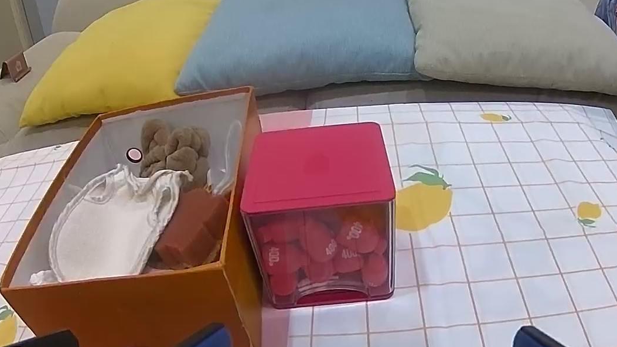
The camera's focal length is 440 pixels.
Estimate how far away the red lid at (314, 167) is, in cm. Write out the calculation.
Real size ≈ 11.7 cm
Endpoints: (246, 173), (387, 161)
Size in the image = sqrt((387 - 246)^2 + (173 - 161)^2) = 142 px
Depth = focal length * real size / size in the image = 440 * 11.7 / 142 = 36.3 cm
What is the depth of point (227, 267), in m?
0.284
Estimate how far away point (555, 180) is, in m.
0.522
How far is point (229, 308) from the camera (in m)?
0.301
